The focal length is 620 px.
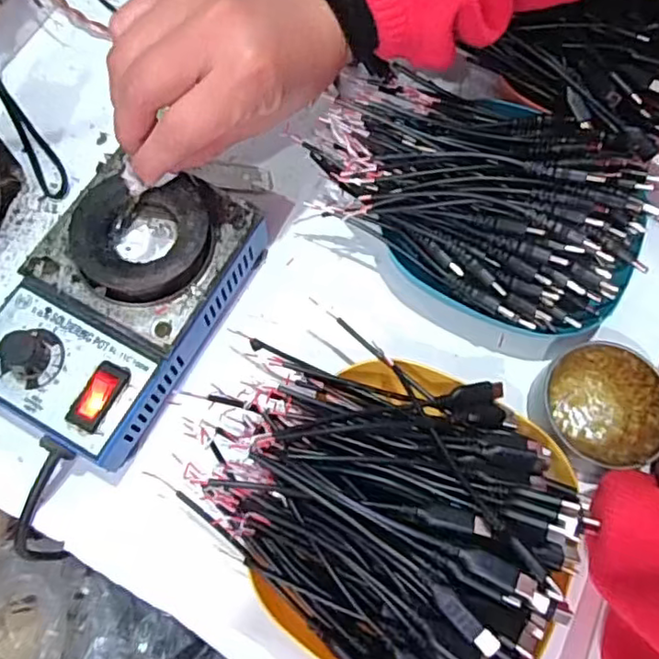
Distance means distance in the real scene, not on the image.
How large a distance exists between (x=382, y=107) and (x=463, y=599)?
24.6 centimetres

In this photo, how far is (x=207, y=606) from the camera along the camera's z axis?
311 millimetres

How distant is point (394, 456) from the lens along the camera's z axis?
284 mm

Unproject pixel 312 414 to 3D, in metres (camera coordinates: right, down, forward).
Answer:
(-0.008, 0.039, 0.291)

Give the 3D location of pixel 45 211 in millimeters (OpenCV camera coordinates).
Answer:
(-174, -73, 373)

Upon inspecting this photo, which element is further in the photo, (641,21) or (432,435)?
(641,21)

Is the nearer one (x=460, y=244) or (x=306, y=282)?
(x=460, y=244)

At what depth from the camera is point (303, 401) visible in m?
0.30

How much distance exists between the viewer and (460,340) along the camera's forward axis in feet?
1.16

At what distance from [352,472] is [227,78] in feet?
0.58

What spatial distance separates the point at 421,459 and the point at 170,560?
0.14 metres

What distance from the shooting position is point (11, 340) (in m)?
0.29

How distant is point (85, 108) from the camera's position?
0.40 meters

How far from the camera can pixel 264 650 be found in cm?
30.6

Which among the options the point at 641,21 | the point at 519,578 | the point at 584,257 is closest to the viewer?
the point at 519,578

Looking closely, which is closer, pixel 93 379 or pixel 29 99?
pixel 93 379

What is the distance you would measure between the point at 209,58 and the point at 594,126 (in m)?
0.22

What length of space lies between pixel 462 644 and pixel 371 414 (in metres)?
0.10

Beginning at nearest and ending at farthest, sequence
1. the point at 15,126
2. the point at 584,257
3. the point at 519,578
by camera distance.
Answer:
the point at 519,578, the point at 584,257, the point at 15,126

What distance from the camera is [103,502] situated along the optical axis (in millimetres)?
321

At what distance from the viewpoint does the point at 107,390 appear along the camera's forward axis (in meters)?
0.30

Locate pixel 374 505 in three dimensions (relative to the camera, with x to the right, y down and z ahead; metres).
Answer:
(0.019, 0.073, 0.267)

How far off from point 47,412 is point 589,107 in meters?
0.33
